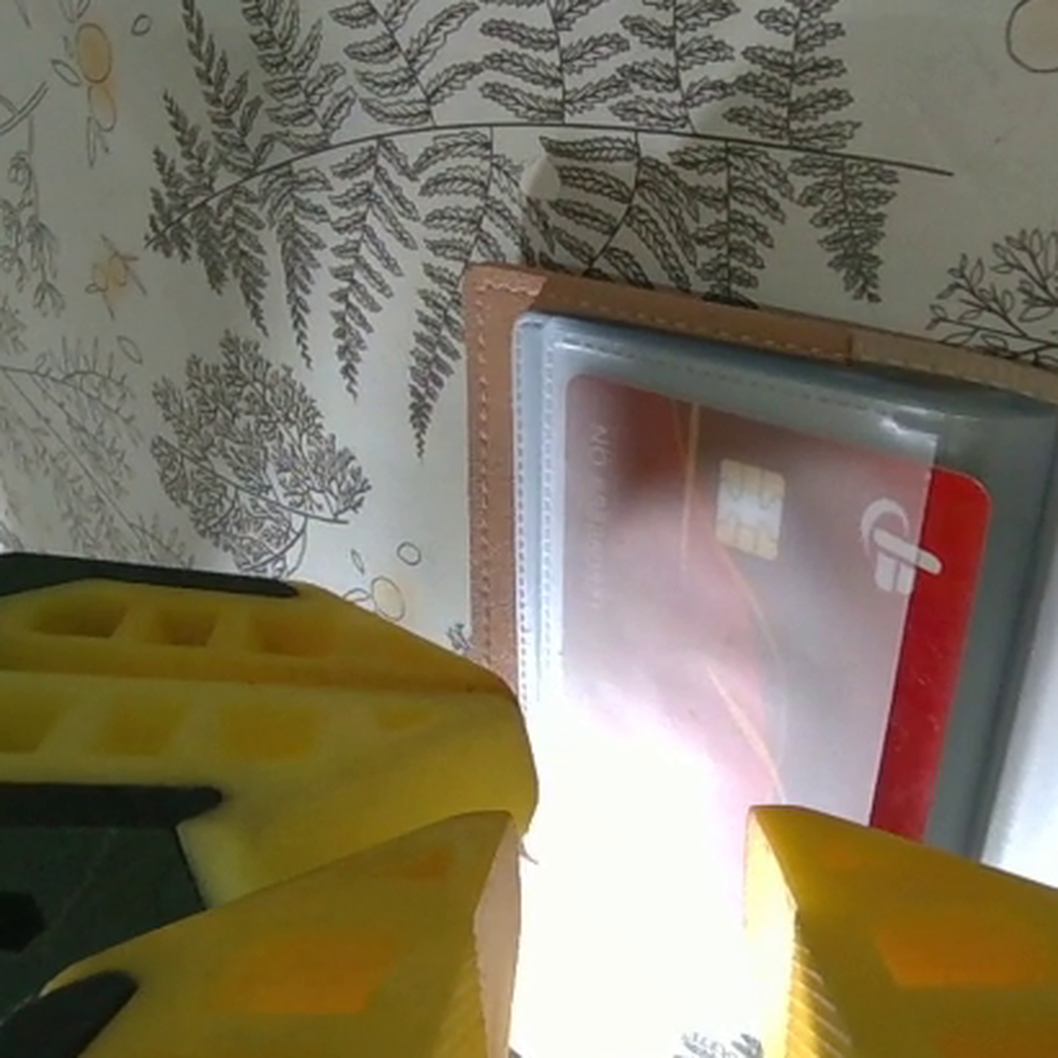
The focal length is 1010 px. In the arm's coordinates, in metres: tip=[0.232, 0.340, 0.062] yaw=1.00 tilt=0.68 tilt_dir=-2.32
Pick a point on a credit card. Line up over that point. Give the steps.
Credit card: at (757, 605)
Where the gripper would land: (814, 698)
Gap right in the image: about -0.008 m
Gap up in the image: about 0.010 m
Image right, in the arm's axes = (cos(yaw), sin(yaw)) = (cos(1.00), sin(1.00)) = (0.540, 0.841)
Image up, in the arm's axes = (-sin(yaw), cos(yaw)) = (-0.841, 0.540)
Move = gap right * image right + gap up * image up = -0.008 * (0.540, 0.841) + 0.010 * (-0.841, 0.540) = (-0.013, -0.001) m
Target = tip + move = (0.232, 0.340) + (-0.013, -0.001) = (0.219, 0.339) m
Length of the move = sqrt((-0.013)^2 + (-0.001)^2) = 0.013 m
Lined up before moving (within 0.02 m)? 0.013 < 0.02, so yes
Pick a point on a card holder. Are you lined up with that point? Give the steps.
Card holder: at (491, 447)
Where the gripper would land: (814, 698)
Gap right in the image: about -0.058 m
Gap up in the image: about 0.018 m
Image right, in the arm's axes = (cos(yaw), sin(yaw)) = (cos(1.00), sin(1.00)) = (0.540, 0.841)
Image up, in the arm's axes = (-sin(yaw), cos(yaw)) = (-0.841, 0.540)
Move = gap right * image right + gap up * image up = -0.058 * (0.540, 0.841) + 0.018 * (-0.841, 0.540) = (-0.046, -0.039) m
Target = tip + move = (0.232, 0.340) + (-0.046, -0.039) = (0.186, 0.301) m
Length of the move = sqrt((-0.046)^2 + (-0.039)^2) = 0.060 m
Lined up (within 0.02 m)? 0.060 >= 0.02, so no
